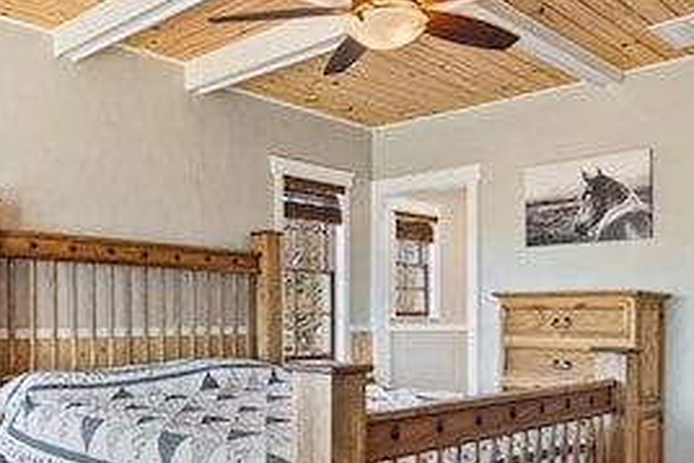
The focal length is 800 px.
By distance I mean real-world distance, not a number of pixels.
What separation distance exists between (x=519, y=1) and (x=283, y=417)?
219 cm

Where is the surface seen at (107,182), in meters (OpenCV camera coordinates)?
(-1.34, -0.26, 4.36)

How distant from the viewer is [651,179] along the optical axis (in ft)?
15.9

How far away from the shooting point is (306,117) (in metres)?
5.65

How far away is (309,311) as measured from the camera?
18.9 ft

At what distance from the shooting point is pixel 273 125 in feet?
17.7

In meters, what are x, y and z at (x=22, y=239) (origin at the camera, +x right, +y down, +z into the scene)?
(-1.61, 0.04, 3.81)

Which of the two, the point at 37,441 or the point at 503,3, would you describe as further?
the point at 503,3

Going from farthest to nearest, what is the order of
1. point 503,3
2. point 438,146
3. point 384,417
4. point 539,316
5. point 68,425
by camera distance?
point 438,146 > point 539,316 > point 503,3 > point 68,425 > point 384,417

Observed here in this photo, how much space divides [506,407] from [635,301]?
202 cm

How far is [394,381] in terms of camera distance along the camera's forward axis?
6.41 meters

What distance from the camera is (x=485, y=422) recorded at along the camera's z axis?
8.27ft

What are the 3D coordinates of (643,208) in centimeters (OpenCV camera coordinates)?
(169, -11, 485)

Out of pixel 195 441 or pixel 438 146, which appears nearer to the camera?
pixel 195 441

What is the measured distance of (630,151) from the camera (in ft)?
16.2

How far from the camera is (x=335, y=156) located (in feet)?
19.2

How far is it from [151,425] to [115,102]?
7.65ft

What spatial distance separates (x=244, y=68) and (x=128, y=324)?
1.55 m

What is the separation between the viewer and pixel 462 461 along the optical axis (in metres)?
2.46

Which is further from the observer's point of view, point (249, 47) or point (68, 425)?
point (249, 47)

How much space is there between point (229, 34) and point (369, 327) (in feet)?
8.28

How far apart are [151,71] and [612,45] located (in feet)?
8.29

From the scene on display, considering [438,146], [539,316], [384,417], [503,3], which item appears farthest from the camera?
[438,146]
